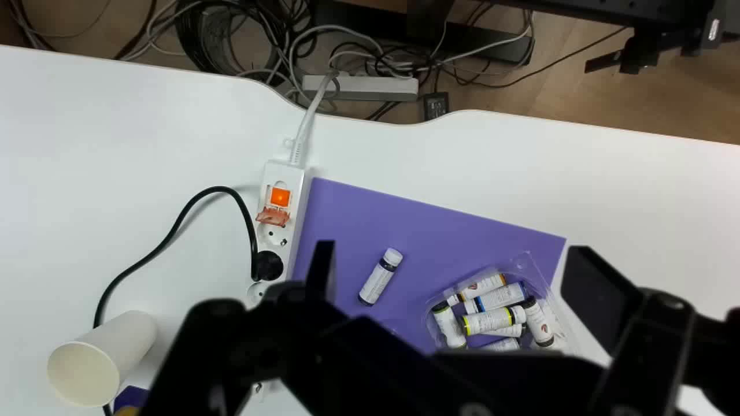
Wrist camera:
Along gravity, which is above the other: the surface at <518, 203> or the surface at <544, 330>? The surface at <544, 330> is higher.
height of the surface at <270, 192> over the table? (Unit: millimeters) It's 38 mm up.
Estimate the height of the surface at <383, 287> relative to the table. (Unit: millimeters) It's 22 mm up.
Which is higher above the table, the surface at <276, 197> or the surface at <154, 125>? It's the surface at <276, 197>.
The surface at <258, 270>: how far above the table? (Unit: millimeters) Its height is 55 mm.
